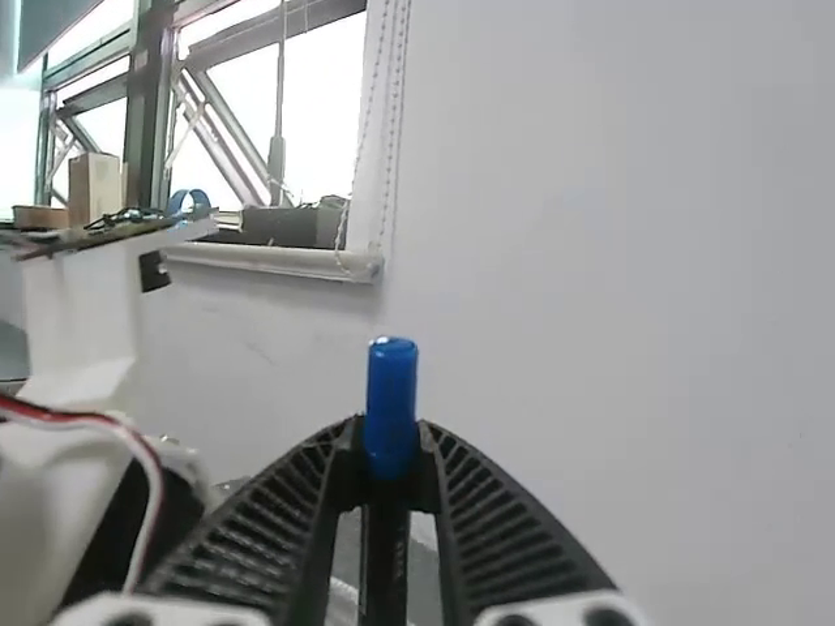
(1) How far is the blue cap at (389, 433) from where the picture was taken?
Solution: 0.120 metres.
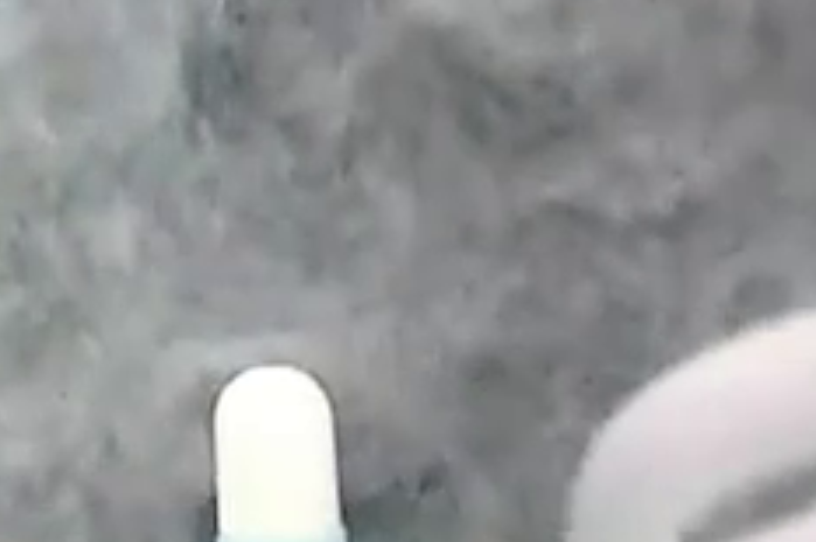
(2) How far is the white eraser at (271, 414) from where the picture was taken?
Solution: 0.145 metres.
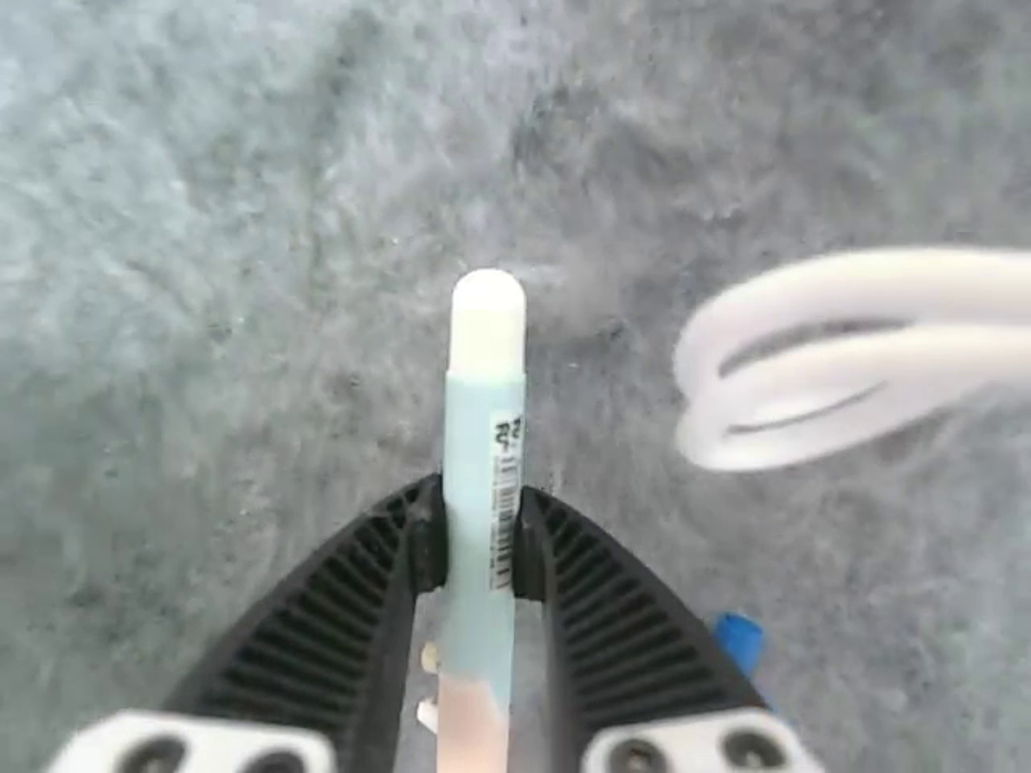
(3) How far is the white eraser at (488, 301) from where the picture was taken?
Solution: 0.120 metres.
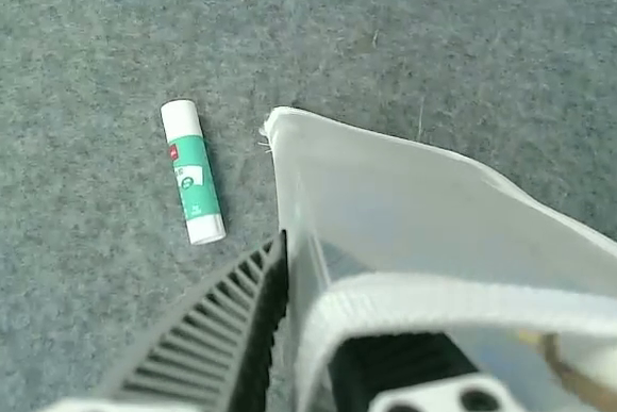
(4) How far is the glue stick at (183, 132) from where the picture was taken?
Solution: 0.276 metres.
